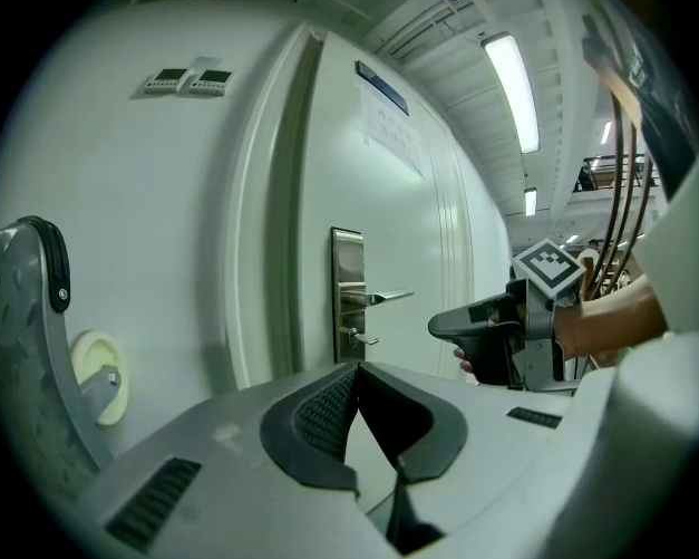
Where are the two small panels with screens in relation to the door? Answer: They are mounted on the wall to the left of the door.
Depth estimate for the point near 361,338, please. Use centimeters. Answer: 31.5 cm.
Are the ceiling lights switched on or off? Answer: Switched on
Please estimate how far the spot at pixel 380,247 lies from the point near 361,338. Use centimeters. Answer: 20.1 cm.
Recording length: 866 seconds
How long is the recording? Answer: The recording is 866 seconds long.
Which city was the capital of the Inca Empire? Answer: Cusco
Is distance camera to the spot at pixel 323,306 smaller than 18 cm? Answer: No.
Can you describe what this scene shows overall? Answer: A wide, fisheye view shows a pale door with metal hardware set in a white wall, inside a brightly lit indoor space. Dark gripper jaws sit in the foreground, and on the right a person's arm reaches in with another gripper device that carries a black-and-white square marker.
